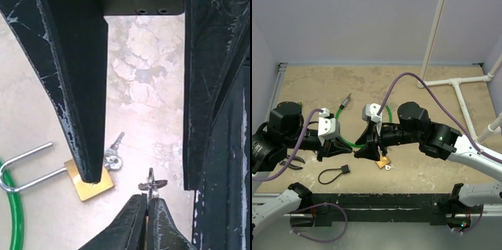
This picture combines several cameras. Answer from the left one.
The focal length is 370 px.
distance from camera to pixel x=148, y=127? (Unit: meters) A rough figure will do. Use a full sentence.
In this image, the depth of pixel x=148, y=127 is roughly 0.51 m.
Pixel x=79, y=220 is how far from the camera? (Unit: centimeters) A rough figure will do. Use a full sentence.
The z-distance from the camera to pixel x=79, y=220 is 46 cm.
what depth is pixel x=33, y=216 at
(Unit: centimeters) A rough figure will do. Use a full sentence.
Along the camera's viewing axis, pixel x=33, y=216 is 47 cm out.
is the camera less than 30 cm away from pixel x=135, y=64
no
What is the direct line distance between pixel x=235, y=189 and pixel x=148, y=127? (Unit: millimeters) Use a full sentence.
As the crow flies, pixel x=235, y=189 to pixel x=148, y=127 is 145 mm.
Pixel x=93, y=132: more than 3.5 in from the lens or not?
yes
